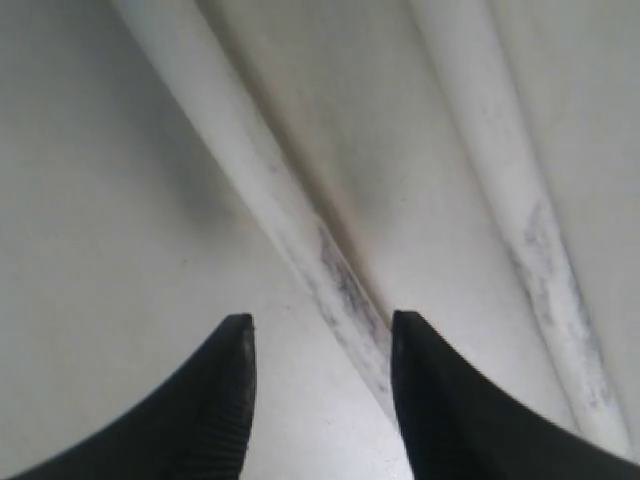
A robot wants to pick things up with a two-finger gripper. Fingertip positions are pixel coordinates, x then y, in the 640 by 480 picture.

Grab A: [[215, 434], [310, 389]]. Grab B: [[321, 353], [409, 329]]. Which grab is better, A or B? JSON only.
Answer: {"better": "B", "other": "misses"}

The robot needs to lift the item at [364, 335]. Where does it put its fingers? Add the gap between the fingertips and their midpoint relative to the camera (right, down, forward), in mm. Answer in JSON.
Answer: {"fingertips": [[286, 324], [404, 274]], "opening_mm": 36, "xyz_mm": [7, 23, 135]}

